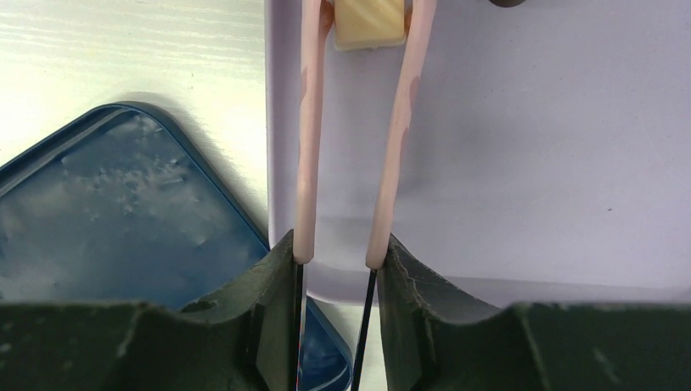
The point at (660, 107) appears at a camera distance of 149 mm.
Between the point at (432, 114) and the point at (224, 315), the greater distance from the camera belongs to the point at (432, 114).
The camera sees the tray at (537, 159) at a depth of 158 mm.
The point at (116, 72) lies at roughly 147 mm from the camera.
Ranking the point at (621, 21) and the point at (47, 183) by depth, the farther comes out as the point at (47, 183).
The distance from the camera to the point at (263, 49) comes out to 143 mm.
